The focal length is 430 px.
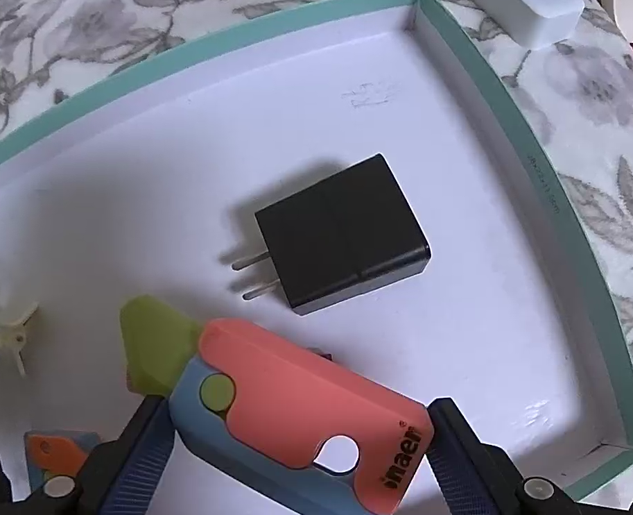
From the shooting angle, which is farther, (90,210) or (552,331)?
(90,210)

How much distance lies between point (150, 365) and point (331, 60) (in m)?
0.164

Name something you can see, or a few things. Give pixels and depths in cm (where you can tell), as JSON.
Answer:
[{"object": "black plug adapter", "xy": [342, 233], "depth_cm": 14.4}, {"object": "tray", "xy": [176, 46]}]

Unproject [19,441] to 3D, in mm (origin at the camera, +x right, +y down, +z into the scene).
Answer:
(-144, 87, 156)

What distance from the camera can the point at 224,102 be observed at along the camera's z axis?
0.641 feet

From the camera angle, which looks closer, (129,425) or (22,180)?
(129,425)

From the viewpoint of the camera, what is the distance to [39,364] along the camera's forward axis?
16.6 cm

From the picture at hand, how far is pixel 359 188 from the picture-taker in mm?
147

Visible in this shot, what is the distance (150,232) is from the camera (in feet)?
0.589

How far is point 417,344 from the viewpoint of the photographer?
0.160m

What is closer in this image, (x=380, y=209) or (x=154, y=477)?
(x=154, y=477)

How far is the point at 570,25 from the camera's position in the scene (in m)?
0.193

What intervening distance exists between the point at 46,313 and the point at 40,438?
62 mm

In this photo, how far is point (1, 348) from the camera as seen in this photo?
0.557ft

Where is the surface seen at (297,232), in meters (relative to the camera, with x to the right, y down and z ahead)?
(-0.007, -0.009, 0.146)

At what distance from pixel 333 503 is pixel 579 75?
0.246m

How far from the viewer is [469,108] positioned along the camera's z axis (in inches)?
7.31

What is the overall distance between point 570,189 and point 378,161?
10.4 centimetres
